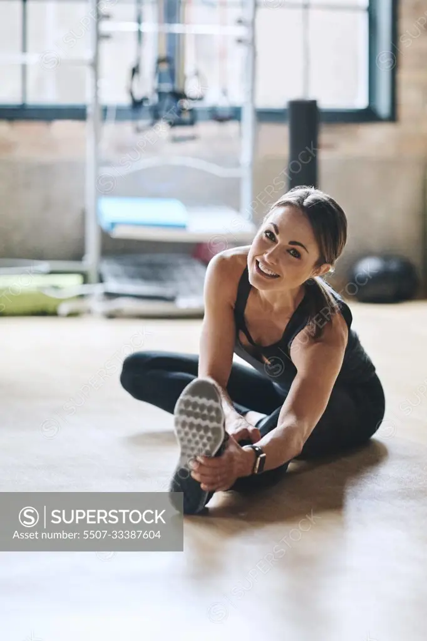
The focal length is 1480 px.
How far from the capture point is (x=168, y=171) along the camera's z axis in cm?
805

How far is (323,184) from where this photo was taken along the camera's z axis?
8.36 metres

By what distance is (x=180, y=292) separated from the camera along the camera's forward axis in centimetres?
711

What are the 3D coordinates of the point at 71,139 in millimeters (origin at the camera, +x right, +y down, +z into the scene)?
(-752, -957, 7819)

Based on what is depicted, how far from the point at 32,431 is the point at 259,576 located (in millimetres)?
1526

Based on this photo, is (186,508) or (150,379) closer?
(186,508)

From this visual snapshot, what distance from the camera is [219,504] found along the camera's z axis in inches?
112

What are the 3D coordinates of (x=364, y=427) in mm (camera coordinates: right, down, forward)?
(352, 250, 3465)

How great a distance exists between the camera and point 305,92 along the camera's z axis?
8375 mm

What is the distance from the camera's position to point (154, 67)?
292 inches

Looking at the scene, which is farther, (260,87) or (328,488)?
(260,87)

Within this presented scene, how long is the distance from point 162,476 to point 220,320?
359mm

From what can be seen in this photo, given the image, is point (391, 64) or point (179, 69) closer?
point (179, 69)

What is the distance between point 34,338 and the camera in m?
6.00

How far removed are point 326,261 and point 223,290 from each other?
0.33m

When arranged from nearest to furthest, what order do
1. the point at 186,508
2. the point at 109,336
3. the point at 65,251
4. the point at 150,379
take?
the point at 186,508 < the point at 150,379 < the point at 109,336 < the point at 65,251

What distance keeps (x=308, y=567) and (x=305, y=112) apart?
4.59 meters

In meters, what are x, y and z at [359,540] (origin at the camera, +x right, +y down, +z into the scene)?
(0.25, 0.38, 2.55)

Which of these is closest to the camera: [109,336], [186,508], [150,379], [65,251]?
[186,508]

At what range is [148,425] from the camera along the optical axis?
3833 millimetres

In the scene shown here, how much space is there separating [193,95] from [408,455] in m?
4.12

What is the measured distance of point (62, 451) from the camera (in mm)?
3413

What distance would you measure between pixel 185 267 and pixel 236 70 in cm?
128
